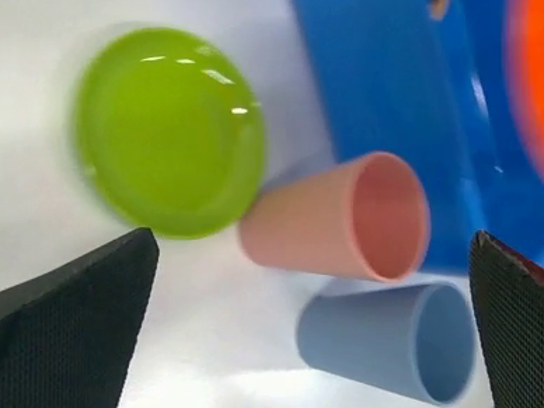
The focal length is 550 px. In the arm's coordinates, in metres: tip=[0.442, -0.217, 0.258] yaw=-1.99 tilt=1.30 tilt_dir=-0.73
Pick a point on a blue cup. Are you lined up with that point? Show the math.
Blue cup: pixel (404, 341)
Where the gripper would land if lowered vertically: (11, 286)
Error right in the image ≈ 0.211 m
Error up in the image ≈ -0.029 m
Image right, in the arm's axes = (cos(yaw), sin(yaw)) = (cos(-1.99), sin(-1.99)) = (-0.407, -0.913)
Image up, in the arm's axes = (-sin(yaw), cos(yaw)) = (0.913, -0.407)
Move = error right × image right + error up × image up = 0.211 × (-0.407, -0.913) + (-0.029) × (0.913, -0.407) = (-0.112, -0.181) m
Goal = tip + move = (0.442, -0.217) + (-0.112, -0.181) = (0.330, -0.398) m
Distance to move = √((-0.112)² + (-0.181)²) = 0.213 m
Lined up (within 0.02 m)? 0.213 ≥ 0.02, so no
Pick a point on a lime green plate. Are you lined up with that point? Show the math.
Lime green plate: pixel (170, 129)
Where the gripper would land if lowered vertically: (11, 286)
Error right in the image ≈ 0.084 m
Error up in the image ≈ 0.115 m
Image right, in the arm's axes = (cos(yaw), sin(yaw)) = (cos(-1.99), sin(-1.99)) = (-0.407, -0.913)
Image up, in the arm's axes = (-sin(yaw), cos(yaw)) = (0.913, -0.407)
Move = error right × image right + error up × image up = 0.084 × (-0.407, -0.913) + 0.115 × (0.913, -0.407) = (0.071, -0.123) m
Goal = tip + move = (0.442, -0.217) + (0.071, -0.123) = (0.513, -0.340) m
Distance to move = √(0.071² + (-0.123)²) = 0.142 m
Lined up (within 0.02 m)? 0.142 ≥ 0.02, so no
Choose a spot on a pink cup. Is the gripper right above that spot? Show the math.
Pink cup: pixel (307, 222)
Where the gripper would land if lowered vertically: (11, 286)
Error right in the image ≈ 0.147 m
Error up in the image ≈ 0.048 m
Image right, in the arm's axes = (cos(yaw), sin(yaw)) = (cos(-1.99), sin(-1.99)) = (-0.407, -0.913)
Image up, in the arm's axes = (-sin(yaw), cos(yaw)) = (0.913, -0.407)
Move = error right × image right + error up × image up = 0.147 × (-0.407, -0.913) + 0.048 × (0.913, -0.407) = (-0.016, -0.154) m
Goal = tip + move = (0.442, -0.217) + (-0.016, -0.154) = (0.426, -0.371) m
Distance to move = √((-0.016)² + (-0.154)²) = 0.155 m
Lined up (within 0.02 m)? 0.155 ≥ 0.02, so no
